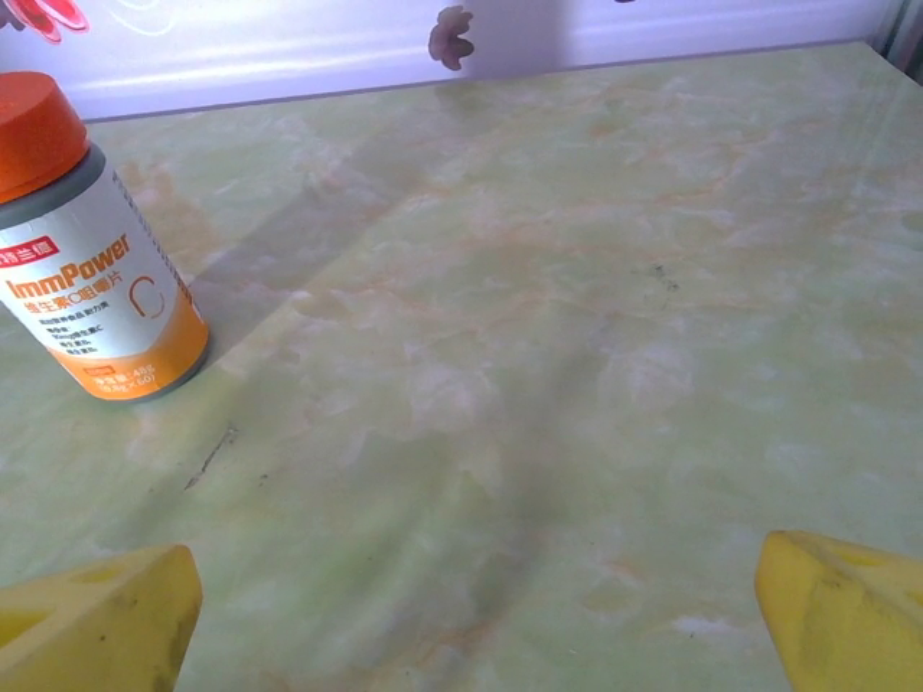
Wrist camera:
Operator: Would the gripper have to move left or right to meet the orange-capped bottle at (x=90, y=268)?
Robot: Left
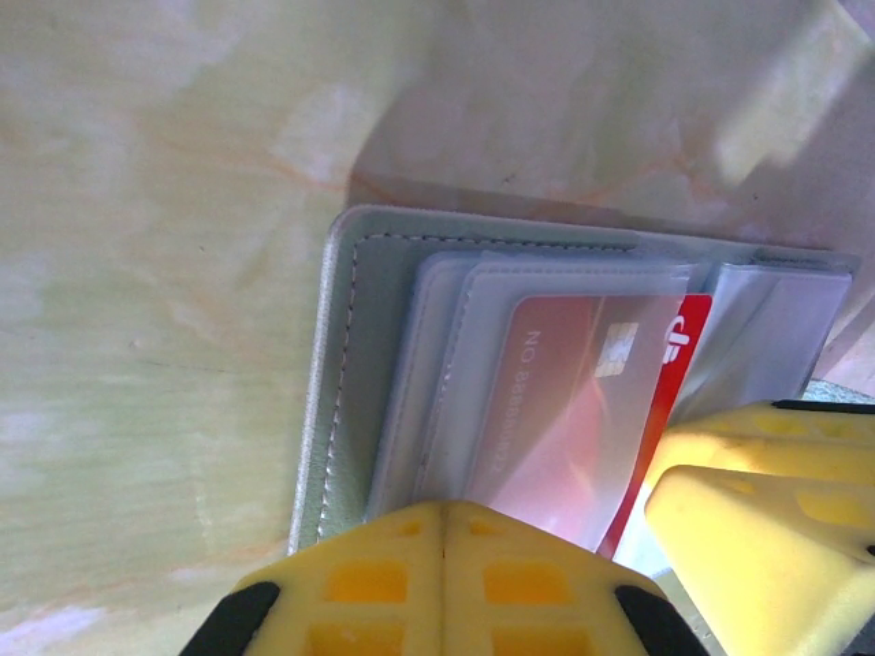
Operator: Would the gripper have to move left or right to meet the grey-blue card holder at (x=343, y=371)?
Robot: Left
